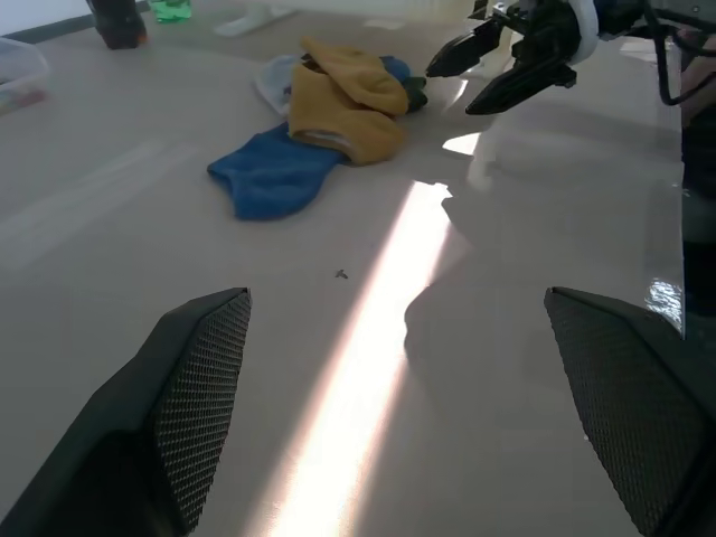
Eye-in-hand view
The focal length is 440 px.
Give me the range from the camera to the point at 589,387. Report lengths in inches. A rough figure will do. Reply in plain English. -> From the viewpoint of this photo, the point at 589,387 is 3 inches away.
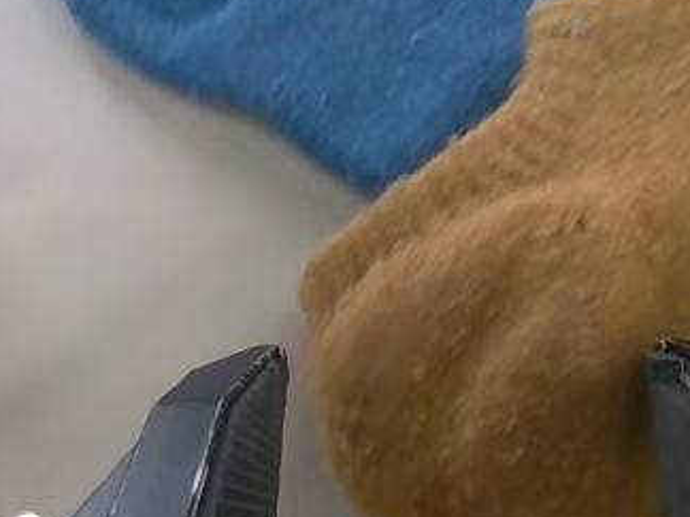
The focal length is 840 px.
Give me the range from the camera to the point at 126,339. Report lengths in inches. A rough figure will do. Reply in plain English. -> From the viewpoint of this photo, the point at 126,339 is 5 inches away.
